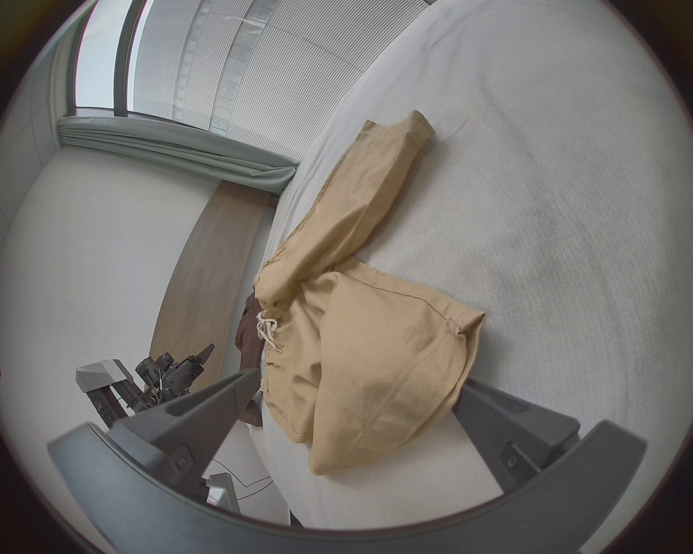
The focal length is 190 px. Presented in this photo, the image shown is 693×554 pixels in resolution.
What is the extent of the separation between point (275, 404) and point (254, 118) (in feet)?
4.845

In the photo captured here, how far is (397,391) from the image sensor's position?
77 millimetres

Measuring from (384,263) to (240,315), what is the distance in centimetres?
99.2

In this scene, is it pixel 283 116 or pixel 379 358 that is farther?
pixel 283 116

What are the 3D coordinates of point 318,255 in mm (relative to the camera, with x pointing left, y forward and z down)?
(34, 232, -27)

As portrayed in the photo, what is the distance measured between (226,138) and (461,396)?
145.2cm

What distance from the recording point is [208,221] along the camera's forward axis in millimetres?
991

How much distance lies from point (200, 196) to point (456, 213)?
1536 millimetres

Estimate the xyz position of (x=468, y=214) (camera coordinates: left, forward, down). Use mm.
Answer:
(-79, 103, -41)

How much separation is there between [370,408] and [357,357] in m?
0.028

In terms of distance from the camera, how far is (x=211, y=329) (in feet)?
2.648

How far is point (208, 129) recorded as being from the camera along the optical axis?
0.902 metres

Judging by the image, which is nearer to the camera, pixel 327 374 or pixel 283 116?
pixel 327 374

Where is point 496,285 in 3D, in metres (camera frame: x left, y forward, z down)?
(-0.079, 0.081, 0.004)

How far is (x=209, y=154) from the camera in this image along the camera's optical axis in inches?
35.64

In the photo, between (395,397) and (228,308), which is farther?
(228,308)

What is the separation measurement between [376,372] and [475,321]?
55 millimetres

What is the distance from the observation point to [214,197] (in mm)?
1060

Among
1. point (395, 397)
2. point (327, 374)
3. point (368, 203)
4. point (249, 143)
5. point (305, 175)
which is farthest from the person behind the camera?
point (249, 143)

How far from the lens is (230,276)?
96.0 cm

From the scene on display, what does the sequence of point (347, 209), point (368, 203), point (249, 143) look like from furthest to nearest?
point (249, 143)
point (347, 209)
point (368, 203)

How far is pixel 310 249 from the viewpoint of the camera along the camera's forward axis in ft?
0.760

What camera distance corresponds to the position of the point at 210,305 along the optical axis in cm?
84.7
